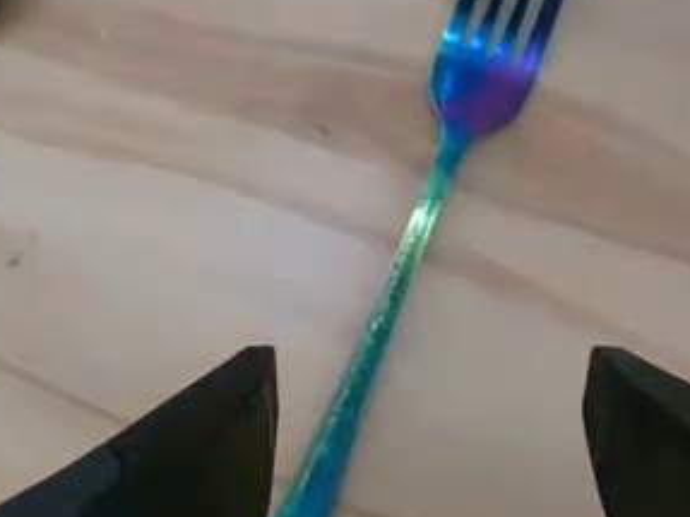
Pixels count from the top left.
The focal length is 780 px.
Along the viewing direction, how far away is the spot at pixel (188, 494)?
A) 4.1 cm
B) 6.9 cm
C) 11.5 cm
B) 6.9 cm
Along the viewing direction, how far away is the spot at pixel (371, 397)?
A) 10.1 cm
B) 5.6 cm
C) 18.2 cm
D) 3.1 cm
C) 18.2 cm
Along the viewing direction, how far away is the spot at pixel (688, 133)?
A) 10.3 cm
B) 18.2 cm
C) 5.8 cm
B) 18.2 cm
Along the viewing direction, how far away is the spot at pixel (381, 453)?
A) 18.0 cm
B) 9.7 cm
A) 18.0 cm
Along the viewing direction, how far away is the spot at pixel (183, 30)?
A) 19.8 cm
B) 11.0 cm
A) 19.8 cm
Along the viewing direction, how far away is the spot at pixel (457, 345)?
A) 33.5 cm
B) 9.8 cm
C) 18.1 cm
C) 18.1 cm
